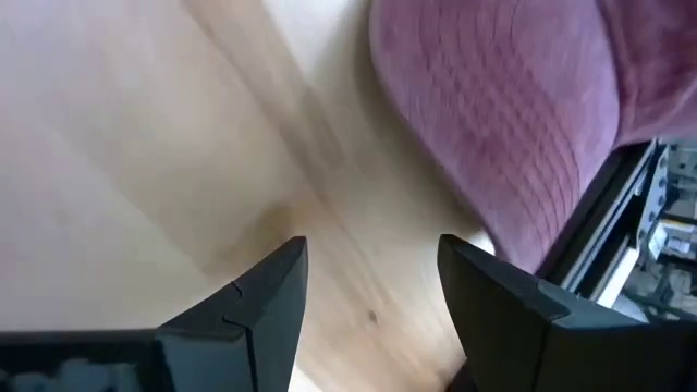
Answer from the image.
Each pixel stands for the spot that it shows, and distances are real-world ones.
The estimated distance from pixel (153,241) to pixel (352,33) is 3.1 in.
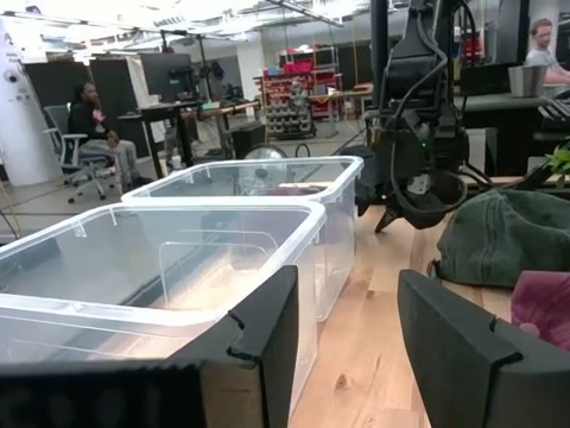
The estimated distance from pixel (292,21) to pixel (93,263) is 197.7 in.
